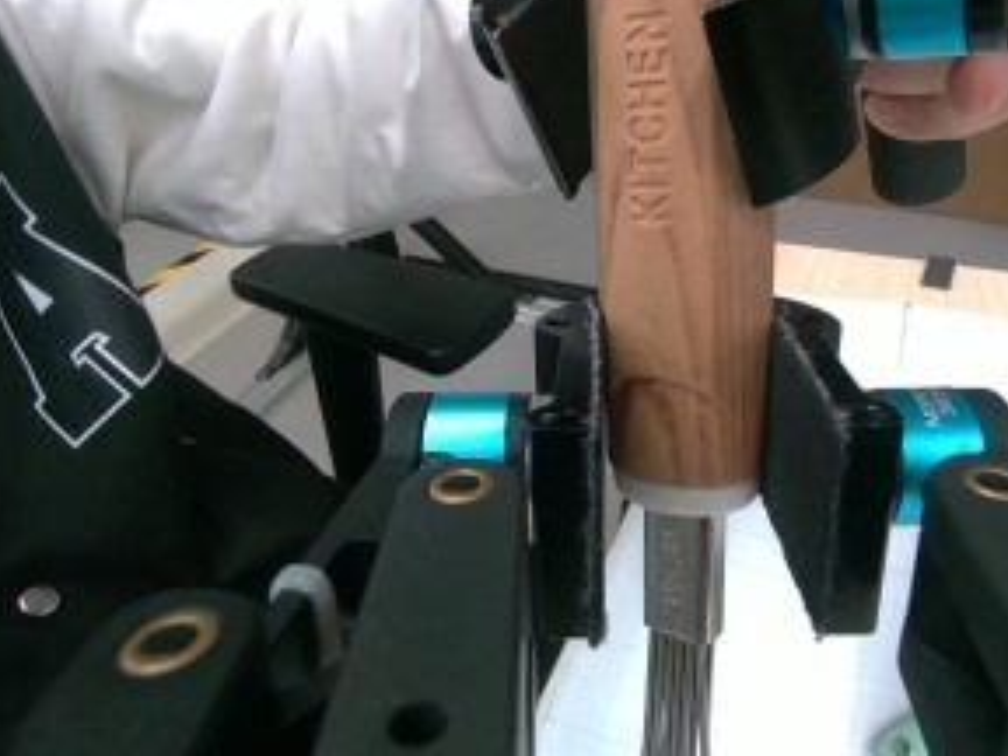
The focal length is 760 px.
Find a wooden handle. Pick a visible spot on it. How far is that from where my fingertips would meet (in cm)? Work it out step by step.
Where the fingertips would meet: at (662, 379), depth ≈ 11.2 cm
Wooden handle: at (687, 239), depth ≈ 9.5 cm
Forward = object depth - fingertip depth = 9.5 - 11.2 = -1.7 cm
Right of the fingertips ≈ 0.2 cm
Down from the fingertips ≈ -1.8 cm
Total distance = √(forward² + right² + down²) = √((-1.7)² + 0.2² + (-1.8)²) = 2.5 cm
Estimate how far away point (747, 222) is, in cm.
9.7
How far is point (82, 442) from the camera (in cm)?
38.1
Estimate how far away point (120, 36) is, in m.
0.35
